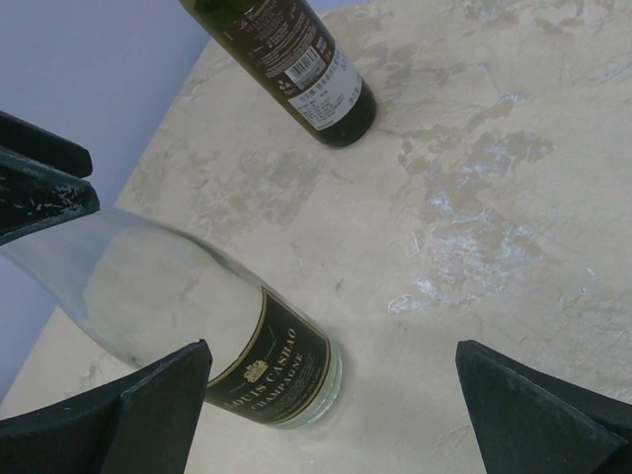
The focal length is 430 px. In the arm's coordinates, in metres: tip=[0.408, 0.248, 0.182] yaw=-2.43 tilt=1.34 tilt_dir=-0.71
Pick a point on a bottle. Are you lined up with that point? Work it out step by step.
Bottle: at (272, 34)
Going straight down, the gripper lands at: (477, 417)
Gap right in the picture ≈ -0.061 m
Gap up in the picture ≈ 0.254 m
Picture right, in the arm's axes = (cos(yaw), sin(yaw)) = (cos(-2.43), sin(-2.43)) = (-0.757, -0.653)
Picture up, in the arm's axes = (-sin(yaw), cos(yaw)) = (0.653, -0.757)
Move = gap right × picture right + gap up × picture up = -0.061 × (-0.757, -0.653) + 0.254 × (0.653, -0.757) = (0.212, -0.152) m
New position = tip + move = (0.408, 0.248) + (0.212, -0.152) = (0.620, 0.096) m
Distance to move = √(0.212² + (-0.152)²) = 0.261 m
Lined up (within 0.02 m)? 0.261 ≥ 0.02, so no
